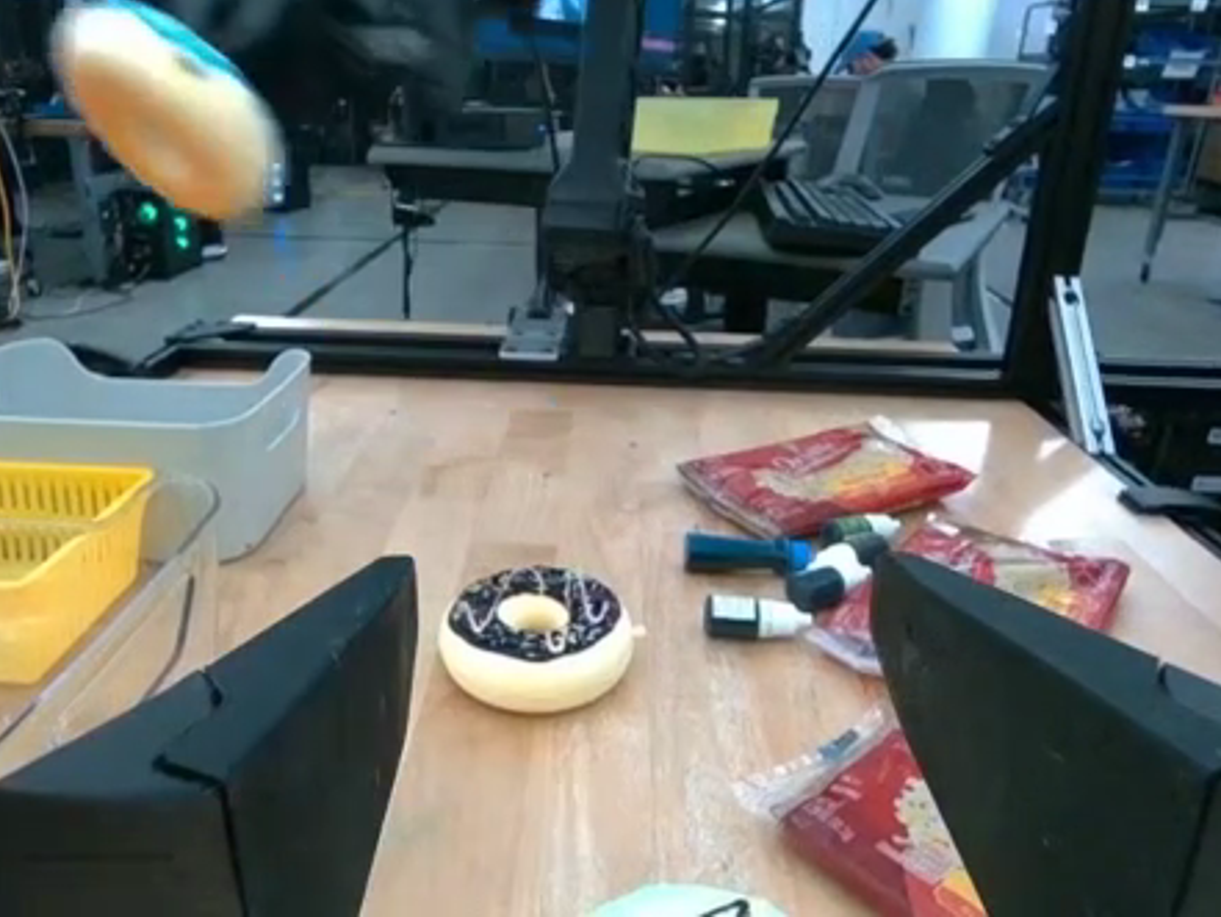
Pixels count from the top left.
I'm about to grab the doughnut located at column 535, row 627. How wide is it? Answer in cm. Approximately 8.3cm.
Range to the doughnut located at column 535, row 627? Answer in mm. That's 395mm.
